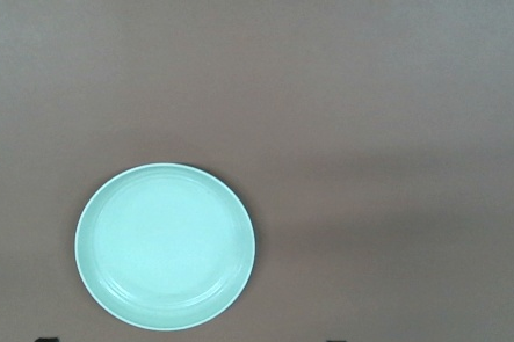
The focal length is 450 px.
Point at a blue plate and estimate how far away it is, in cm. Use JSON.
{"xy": [166, 237], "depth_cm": 51.7}
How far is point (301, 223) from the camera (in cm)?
52.4
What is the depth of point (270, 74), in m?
0.483
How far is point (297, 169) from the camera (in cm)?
50.9
